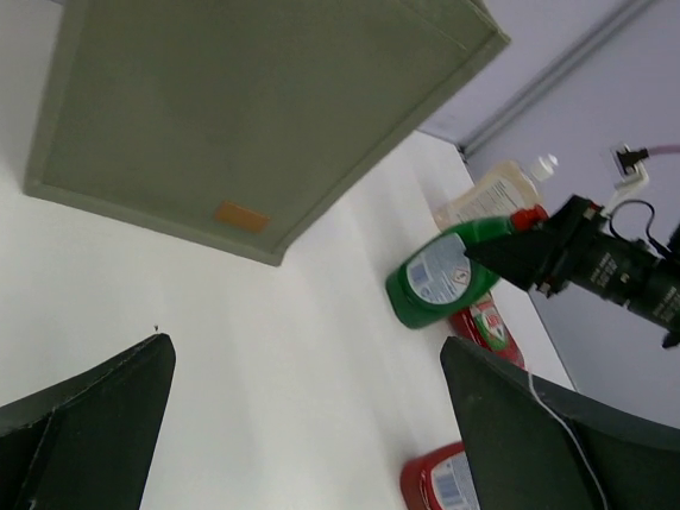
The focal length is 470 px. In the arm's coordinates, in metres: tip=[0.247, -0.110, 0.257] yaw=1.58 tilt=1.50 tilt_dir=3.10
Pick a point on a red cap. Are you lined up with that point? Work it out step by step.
Red cap: at (528, 218)
Going straight down, the gripper lands at: (115, 488)
Offset right in the image ≈ 0.281 m
Offset up in the image ≈ 0.248 m
Image right, in the arm's axes = (cos(yaw), sin(yaw)) = (cos(1.58), sin(1.58)) = (-0.009, 1.000)
Image up, in the arm's axes = (-sin(yaw), cos(yaw)) = (-1.000, -0.009)
Move = offset right × image right + offset up × image up = 0.281 × (-0.009, 1.000) + 0.248 × (-1.000, -0.009) = (-0.251, 0.279) m
Goal = tip + move = (0.247, -0.110) + (-0.251, 0.279) = (-0.004, 0.169) m
Distance to move = √((-0.251)² + 0.279²) = 0.375 m
Lined up (within 0.02 m)? 0.375 ≥ 0.02, so no
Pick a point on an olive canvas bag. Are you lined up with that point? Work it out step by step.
Olive canvas bag: at (257, 107)
Going straight down, the gripper lands at: (115, 488)
Offset right in the image ≈ 0.003 m
Offset up in the image ≈ 0.239 m
Image right, in the arm's axes = (cos(yaw), sin(yaw)) = (cos(1.58), sin(1.58)) = (-0.009, 1.000)
Image up, in the arm's axes = (-sin(yaw), cos(yaw)) = (-1.000, -0.009)
Move = offset right × image right + offset up × image up = 0.003 × (-0.009, 1.000) + 0.239 × (-1.000, -0.009) = (-0.239, 0.001) m
Goal = tip + move = (0.247, -0.110) + (-0.239, 0.001) = (0.008, -0.109) m
Distance to move = √((-0.239)² + 0.001²) = 0.239 m
Lined up (within 0.02 m)? 0.239 ≥ 0.02, so no
